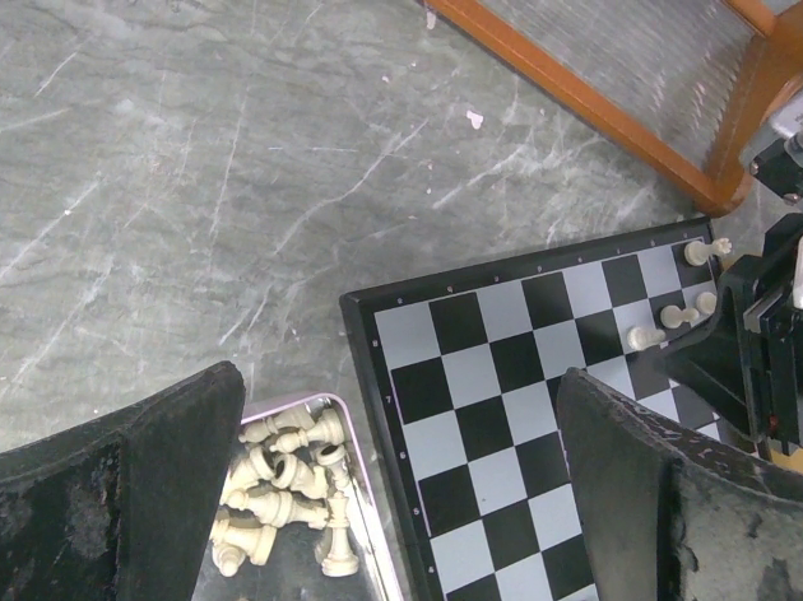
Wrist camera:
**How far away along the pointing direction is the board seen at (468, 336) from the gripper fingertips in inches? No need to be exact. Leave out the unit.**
4

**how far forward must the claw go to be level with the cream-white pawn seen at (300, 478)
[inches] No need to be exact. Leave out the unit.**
1

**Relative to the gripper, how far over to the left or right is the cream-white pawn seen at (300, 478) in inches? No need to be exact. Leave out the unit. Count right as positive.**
-2

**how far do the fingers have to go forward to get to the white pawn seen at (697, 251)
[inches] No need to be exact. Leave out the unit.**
8

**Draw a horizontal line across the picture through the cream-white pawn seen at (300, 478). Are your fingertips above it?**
yes

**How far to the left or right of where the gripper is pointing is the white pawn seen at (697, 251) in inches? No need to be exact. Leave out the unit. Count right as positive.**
8

